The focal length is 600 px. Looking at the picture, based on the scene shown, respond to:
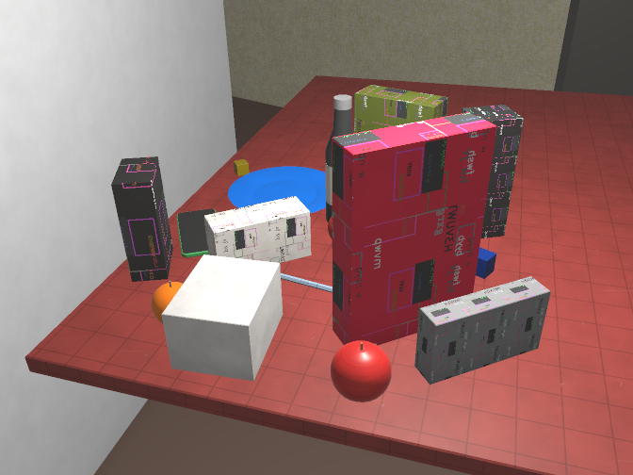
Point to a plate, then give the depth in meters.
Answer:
(281, 187), 1.232 meters

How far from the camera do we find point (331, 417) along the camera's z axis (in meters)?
0.712

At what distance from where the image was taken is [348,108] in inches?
39.45

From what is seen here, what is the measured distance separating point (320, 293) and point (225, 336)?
225mm

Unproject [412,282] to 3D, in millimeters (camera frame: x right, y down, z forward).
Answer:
(125, 58, 787)

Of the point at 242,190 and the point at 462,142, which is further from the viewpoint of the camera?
the point at 242,190

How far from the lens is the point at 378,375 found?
2.286 ft

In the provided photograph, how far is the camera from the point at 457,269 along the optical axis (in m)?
0.810

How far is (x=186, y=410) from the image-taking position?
68.71 inches

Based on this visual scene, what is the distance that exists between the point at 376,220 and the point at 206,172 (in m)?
1.332

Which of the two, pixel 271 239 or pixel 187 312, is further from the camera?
pixel 271 239

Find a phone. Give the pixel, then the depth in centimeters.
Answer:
(193, 232), 107.2 centimeters

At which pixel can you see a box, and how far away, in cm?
(406, 221), 73.3 cm

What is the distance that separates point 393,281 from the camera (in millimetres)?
772

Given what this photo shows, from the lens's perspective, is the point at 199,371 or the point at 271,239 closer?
the point at 199,371

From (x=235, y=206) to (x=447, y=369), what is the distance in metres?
0.573

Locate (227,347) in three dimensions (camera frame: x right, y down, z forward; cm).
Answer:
(-11.0, 13.6, 74.3)

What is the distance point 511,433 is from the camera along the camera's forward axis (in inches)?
27.08

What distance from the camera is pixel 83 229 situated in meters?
1.384

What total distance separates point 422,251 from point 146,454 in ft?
3.861
